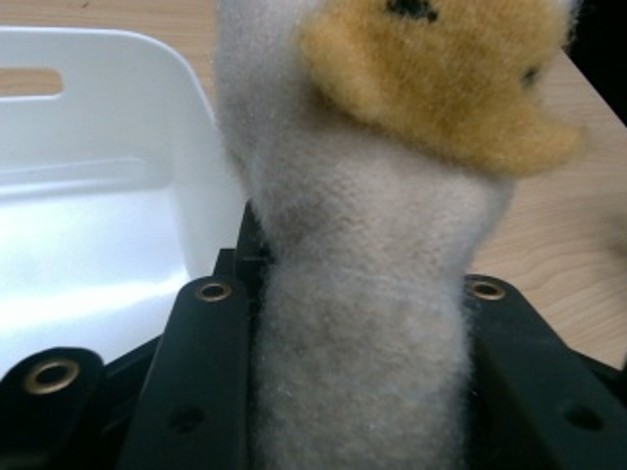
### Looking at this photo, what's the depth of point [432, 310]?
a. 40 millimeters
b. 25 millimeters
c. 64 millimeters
c. 64 millimeters

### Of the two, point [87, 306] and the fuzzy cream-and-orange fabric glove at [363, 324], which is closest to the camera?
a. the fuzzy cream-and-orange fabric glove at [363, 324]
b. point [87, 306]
a. the fuzzy cream-and-orange fabric glove at [363, 324]

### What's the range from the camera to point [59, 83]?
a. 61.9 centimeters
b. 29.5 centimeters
b. 29.5 centimeters

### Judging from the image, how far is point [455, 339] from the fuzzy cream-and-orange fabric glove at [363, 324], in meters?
0.015 meters.

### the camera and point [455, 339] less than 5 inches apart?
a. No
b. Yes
b. Yes

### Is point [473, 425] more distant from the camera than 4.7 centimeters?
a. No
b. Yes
b. Yes

